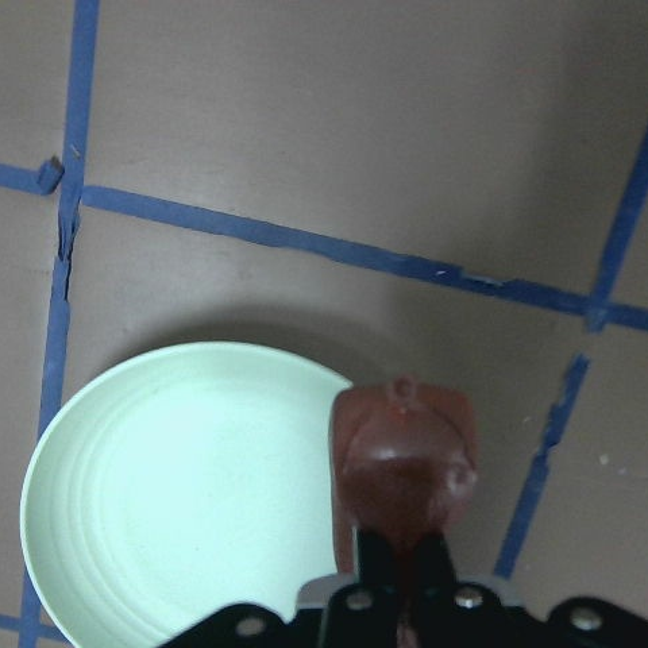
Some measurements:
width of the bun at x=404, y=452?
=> 1.3 inches
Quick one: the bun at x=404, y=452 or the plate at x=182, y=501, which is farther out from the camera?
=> the plate
